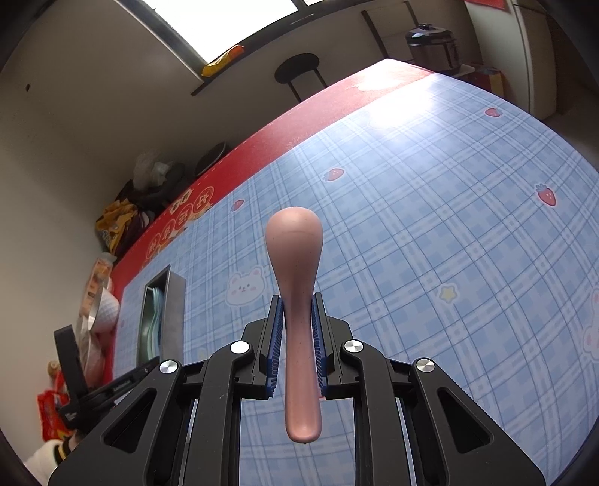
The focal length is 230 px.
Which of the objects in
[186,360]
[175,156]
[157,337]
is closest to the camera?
[186,360]

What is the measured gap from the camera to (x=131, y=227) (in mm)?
828

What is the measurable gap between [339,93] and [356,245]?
0.400 metres

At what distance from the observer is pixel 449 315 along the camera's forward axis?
14.4 centimetres

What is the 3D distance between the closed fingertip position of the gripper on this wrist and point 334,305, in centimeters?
8.4

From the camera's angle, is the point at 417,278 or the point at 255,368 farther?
the point at 417,278

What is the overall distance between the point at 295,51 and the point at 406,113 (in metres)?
1.006

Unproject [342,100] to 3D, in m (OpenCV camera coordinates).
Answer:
(0.097, -0.305, 0.400)

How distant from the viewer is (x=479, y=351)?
0.381 ft

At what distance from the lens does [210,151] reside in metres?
1.149

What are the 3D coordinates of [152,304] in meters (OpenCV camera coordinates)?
(-0.262, 0.102, 0.355)

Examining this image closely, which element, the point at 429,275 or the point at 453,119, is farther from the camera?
the point at 453,119

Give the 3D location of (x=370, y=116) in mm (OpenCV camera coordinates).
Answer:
(123, -217, 321)

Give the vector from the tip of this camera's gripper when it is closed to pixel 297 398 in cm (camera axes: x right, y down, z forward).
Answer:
(0.0, 3.4, -3.6)

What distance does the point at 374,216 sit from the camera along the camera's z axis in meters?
0.229

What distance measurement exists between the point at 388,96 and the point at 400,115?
3.33 inches

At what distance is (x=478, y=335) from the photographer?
122 millimetres

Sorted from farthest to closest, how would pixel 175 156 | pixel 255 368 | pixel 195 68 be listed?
1. pixel 175 156
2. pixel 195 68
3. pixel 255 368

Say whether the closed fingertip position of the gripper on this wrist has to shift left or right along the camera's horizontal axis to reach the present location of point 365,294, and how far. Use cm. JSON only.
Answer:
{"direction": "right", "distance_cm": 6.1}

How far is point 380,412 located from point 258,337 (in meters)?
0.057

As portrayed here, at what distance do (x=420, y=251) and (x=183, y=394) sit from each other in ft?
0.651

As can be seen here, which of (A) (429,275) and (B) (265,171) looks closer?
(A) (429,275)

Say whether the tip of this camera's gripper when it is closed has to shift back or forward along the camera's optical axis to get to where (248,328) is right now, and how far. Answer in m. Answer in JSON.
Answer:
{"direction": "back", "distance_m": 0.032}

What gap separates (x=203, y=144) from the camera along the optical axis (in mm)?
1142

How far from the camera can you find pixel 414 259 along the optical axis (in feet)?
0.601

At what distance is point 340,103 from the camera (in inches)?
15.55

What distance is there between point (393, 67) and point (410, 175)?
0.391 m
